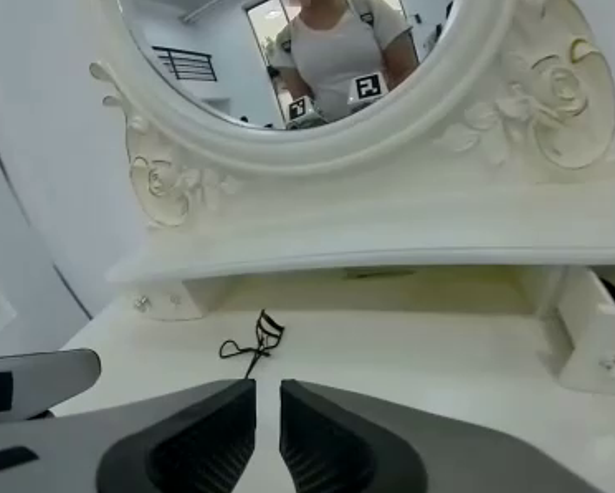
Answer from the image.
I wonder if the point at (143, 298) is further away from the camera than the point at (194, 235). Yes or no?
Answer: no
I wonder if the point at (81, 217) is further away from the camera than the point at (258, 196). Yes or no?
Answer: yes
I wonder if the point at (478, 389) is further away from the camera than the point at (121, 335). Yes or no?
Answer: no
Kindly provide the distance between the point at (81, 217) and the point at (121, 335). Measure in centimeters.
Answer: 41.7
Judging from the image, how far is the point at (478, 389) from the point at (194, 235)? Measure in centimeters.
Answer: 40.2
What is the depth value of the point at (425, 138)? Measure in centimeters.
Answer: 23.9
